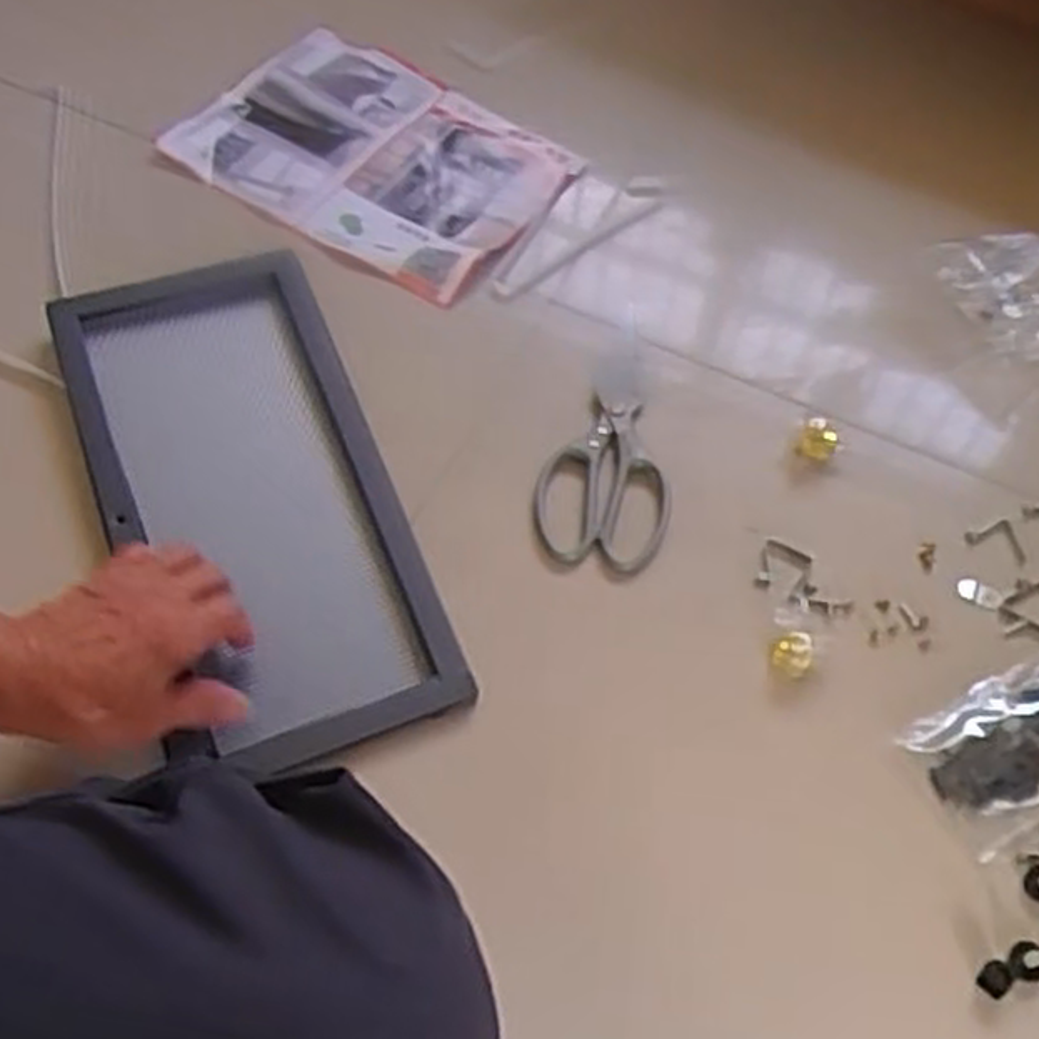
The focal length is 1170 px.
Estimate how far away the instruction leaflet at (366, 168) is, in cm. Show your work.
Edge pixels: (157, 143), (579, 171)
Real span ≈ 33.8 cm
Span in the image = √((579 - 157)² + (171 - 143)²) = 423 px
Depth = focal length · real span / span in the image = 1170 · 33.8 / 423 = 93.5 cm
